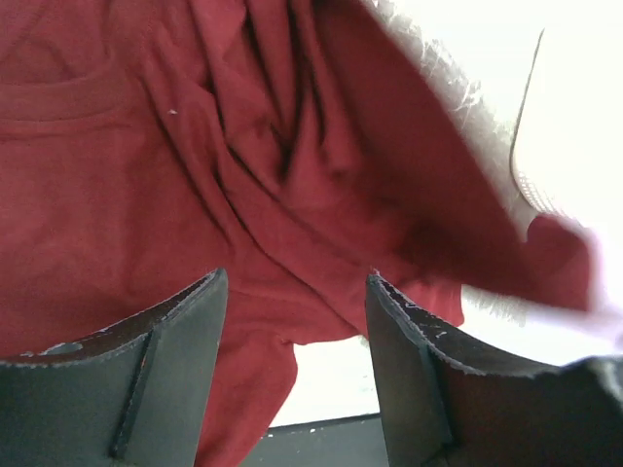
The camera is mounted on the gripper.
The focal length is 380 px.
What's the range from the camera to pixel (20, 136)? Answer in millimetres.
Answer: 199 millimetres
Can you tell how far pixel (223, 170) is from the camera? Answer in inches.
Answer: 10.4 inches
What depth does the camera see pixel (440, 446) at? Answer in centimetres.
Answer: 6.8 centimetres
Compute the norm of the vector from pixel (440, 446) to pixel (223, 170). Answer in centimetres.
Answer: 23.0 centimetres
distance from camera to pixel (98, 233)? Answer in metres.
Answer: 0.228 metres
